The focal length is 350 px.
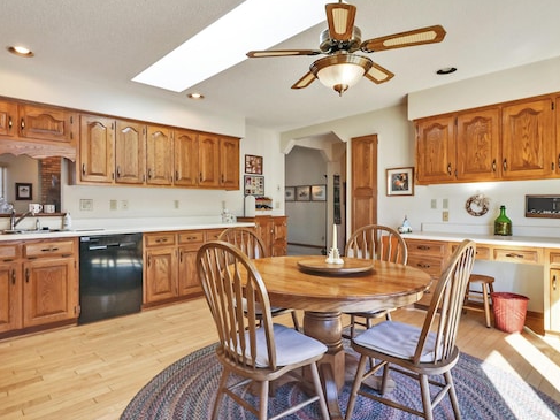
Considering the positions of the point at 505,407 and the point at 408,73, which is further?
the point at 408,73

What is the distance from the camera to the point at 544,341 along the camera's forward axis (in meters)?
2.97

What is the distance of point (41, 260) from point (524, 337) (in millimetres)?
4329

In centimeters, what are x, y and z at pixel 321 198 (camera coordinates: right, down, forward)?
(91, -25, 771)

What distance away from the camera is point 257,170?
568 centimetres

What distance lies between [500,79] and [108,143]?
408 cm

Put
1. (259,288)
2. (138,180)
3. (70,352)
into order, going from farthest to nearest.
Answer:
(138,180) > (70,352) > (259,288)

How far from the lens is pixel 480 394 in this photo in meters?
2.09

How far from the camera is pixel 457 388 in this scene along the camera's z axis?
7.08ft

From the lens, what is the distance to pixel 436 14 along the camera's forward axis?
237cm

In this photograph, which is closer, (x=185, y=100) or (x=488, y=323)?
(x=488, y=323)

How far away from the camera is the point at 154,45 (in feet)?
9.14

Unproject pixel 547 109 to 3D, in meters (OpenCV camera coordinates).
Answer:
(2.42, -0.90, 3.20)

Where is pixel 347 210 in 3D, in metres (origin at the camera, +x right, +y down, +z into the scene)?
(0.98, 0.00, 5.07)

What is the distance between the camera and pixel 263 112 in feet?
15.6

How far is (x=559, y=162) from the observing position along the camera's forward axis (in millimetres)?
3129

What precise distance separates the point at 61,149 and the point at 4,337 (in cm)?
180

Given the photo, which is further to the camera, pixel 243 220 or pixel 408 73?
pixel 243 220

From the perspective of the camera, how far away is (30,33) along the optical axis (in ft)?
8.40

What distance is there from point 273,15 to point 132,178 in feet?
7.88

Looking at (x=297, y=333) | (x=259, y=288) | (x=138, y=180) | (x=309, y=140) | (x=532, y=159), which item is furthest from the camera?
(x=309, y=140)

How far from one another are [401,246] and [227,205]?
3.10 m

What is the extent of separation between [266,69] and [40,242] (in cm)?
259
